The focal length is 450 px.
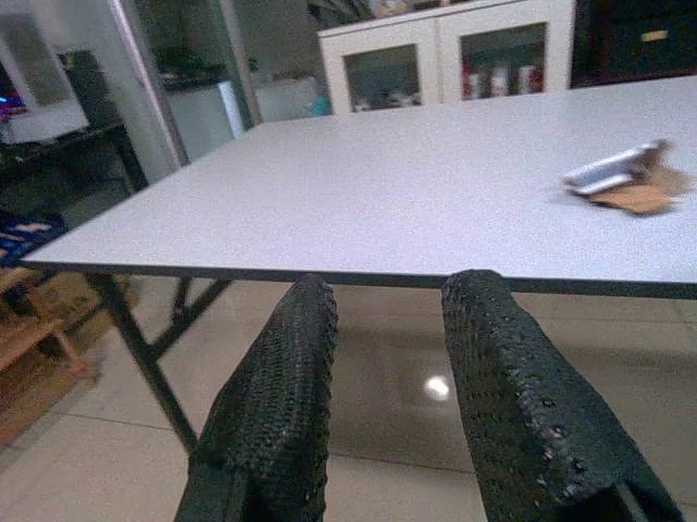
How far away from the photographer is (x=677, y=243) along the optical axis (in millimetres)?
393

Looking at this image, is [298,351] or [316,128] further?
[316,128]

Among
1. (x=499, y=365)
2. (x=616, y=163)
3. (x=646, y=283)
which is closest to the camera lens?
(x=499, y=365)

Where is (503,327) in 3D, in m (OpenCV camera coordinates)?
(0.025, 0.011, 0.073)

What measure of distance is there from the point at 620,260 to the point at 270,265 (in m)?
0.338

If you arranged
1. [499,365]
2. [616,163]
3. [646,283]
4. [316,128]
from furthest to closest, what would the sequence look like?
[316,128], [616,163], [646,283], [499,365]

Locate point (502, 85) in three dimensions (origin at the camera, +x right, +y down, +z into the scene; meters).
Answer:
(0.424, -0.497, 1.251)

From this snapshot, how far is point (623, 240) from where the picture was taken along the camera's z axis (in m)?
0.407

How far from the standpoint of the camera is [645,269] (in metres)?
0.370

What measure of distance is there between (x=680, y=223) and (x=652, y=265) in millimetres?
80

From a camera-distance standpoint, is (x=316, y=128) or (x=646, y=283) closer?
(x=646, y=283)

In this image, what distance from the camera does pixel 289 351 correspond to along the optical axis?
0.069 meters

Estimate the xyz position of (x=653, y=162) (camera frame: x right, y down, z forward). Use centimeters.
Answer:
(31.4, -10.3, 46.1)

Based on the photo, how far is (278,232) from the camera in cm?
55.5

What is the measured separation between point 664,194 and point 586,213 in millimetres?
84

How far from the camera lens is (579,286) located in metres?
0.378

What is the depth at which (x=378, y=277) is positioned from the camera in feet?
1.443

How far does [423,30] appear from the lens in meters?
1.175

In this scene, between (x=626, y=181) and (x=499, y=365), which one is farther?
(x=626, y=181)

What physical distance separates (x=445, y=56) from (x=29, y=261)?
1.075m

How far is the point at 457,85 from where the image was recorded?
1245mm

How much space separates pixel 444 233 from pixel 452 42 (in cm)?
91.5
